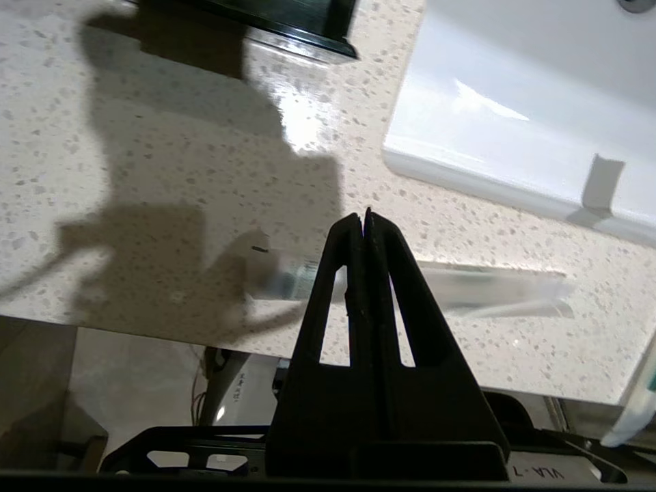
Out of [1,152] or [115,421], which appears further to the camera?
[115,421]

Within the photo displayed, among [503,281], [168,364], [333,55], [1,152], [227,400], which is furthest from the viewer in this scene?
[168,364]

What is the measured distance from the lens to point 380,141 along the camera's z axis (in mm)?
253

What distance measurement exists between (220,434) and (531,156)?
33.7cm

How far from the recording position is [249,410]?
101.1 centimetres

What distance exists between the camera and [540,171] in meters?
0.281

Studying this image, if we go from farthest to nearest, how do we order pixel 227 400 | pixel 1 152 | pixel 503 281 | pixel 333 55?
pixel 227 400 → pixel 503 281 → pixel 1 152 → pixel 333 55

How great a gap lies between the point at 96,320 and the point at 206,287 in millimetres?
64

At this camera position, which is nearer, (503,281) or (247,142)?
(247,142)

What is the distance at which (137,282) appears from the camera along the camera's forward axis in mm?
250

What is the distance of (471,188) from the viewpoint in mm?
273

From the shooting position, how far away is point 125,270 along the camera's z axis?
0.247 m

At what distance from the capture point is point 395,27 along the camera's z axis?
23.6 centimetres

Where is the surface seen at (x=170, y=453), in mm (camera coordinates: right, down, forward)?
(-134, 177, 377)

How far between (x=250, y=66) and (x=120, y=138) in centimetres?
7.5

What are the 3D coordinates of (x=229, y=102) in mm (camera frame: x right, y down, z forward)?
(-50, -74, 230)

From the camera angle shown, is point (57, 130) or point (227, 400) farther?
point (227, 400)

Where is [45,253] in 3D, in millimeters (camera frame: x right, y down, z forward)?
(-150, 4, 235)

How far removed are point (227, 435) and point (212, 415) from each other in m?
0.664

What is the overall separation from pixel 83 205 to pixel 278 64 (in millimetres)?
124

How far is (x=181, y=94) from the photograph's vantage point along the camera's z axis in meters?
0.224

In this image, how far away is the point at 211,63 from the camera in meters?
0.223

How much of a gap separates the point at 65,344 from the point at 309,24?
1.098 meters
